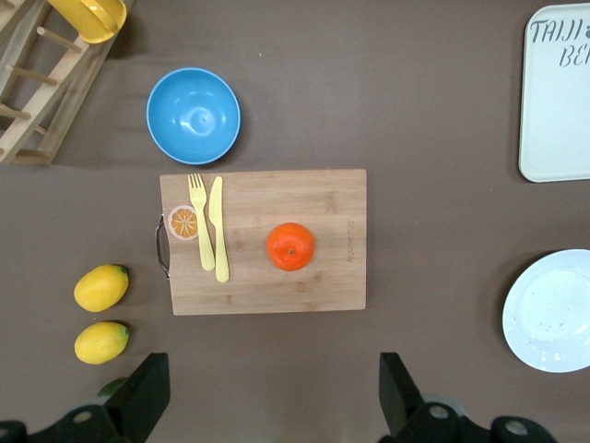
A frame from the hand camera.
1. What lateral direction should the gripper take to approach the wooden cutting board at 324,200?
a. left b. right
b
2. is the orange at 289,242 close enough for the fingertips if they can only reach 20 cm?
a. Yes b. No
b
